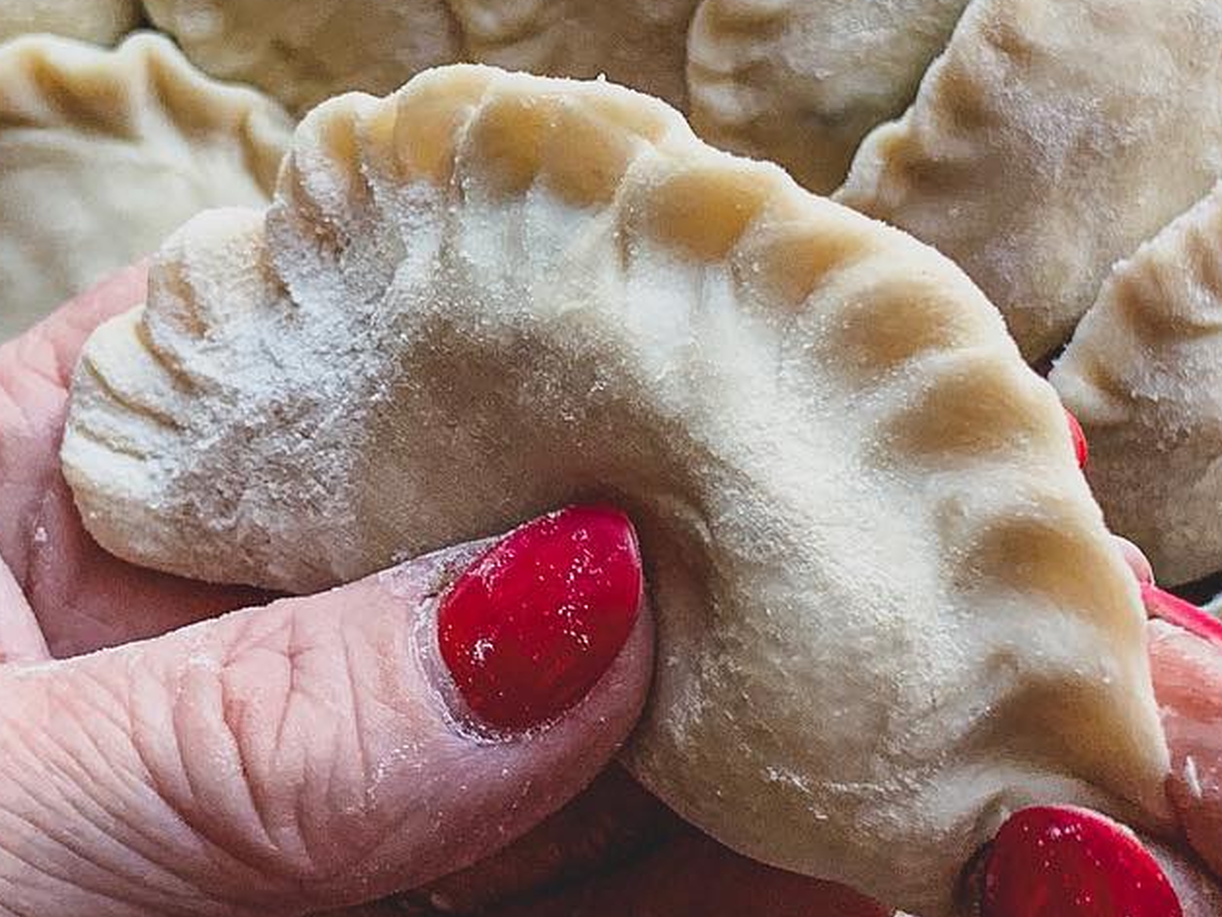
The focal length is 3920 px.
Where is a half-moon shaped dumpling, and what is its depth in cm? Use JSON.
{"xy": [676, 403], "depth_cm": 25.7}
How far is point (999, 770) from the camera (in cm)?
26.4
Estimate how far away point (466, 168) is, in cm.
26.5
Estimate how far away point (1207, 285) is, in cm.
32.7
